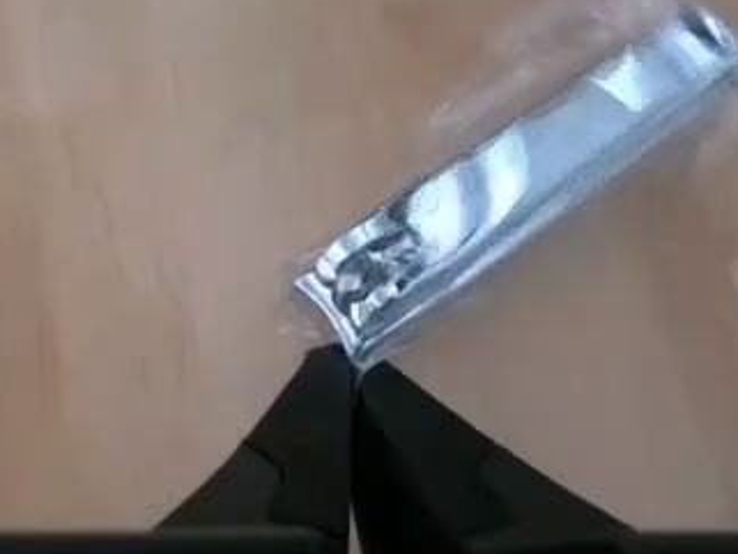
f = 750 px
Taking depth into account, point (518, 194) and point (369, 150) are 28 mm apart.
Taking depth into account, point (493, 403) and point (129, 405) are 60 mm apart.
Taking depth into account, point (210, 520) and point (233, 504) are 4 mm apart.
